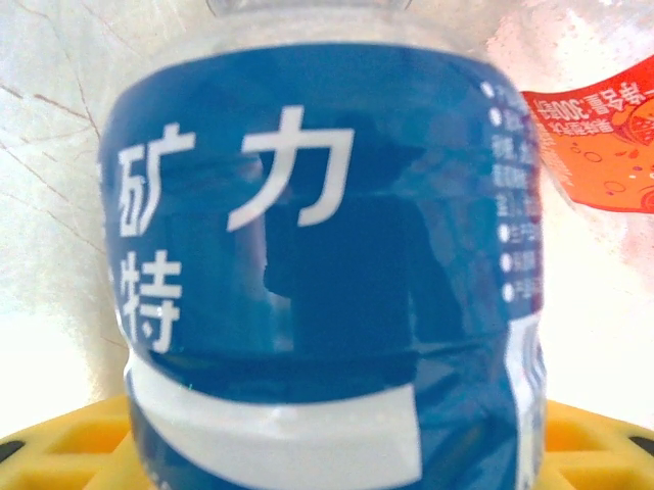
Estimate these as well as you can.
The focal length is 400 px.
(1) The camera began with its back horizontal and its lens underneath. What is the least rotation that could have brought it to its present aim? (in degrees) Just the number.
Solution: 21
